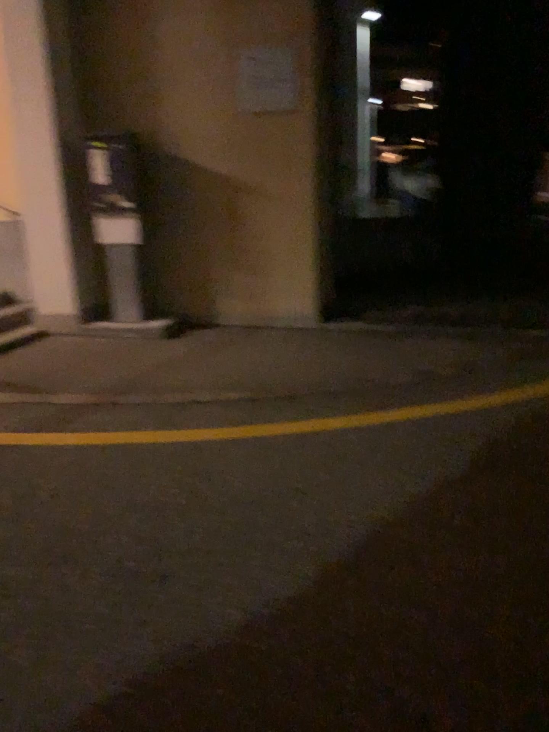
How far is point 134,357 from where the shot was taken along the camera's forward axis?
4871mm

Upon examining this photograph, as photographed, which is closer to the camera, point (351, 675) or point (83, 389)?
point (351, 675)

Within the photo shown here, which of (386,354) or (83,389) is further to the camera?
(386,354)

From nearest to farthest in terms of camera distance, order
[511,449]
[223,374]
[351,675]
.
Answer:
[351,675], [511,449], [223,374]

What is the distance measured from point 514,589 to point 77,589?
160cm

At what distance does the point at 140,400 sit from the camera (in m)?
4.03

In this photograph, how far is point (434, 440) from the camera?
346 cm

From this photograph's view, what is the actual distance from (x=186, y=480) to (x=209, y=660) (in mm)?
1194

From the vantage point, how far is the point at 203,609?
7.00 feet

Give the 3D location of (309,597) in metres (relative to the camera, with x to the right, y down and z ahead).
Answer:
(0.13, 0.86, 2.19)

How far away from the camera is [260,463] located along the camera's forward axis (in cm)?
320

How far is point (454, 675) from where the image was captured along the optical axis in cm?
185

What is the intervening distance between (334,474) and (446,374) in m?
1.75

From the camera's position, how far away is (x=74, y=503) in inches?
111

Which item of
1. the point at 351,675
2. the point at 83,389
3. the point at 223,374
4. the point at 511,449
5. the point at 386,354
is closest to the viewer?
the point at 351,675

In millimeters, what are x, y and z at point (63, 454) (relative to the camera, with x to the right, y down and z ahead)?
(-1133, 521, 3285)

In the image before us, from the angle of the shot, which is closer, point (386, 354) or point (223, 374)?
point (223, 374)

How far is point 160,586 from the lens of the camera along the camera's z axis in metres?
2.25

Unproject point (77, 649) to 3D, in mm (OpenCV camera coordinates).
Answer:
(-629, 933, 1956)

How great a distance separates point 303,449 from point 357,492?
53 cm

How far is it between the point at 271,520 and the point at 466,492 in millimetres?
958

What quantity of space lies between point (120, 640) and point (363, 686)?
789 mm

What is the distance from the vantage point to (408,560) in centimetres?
240
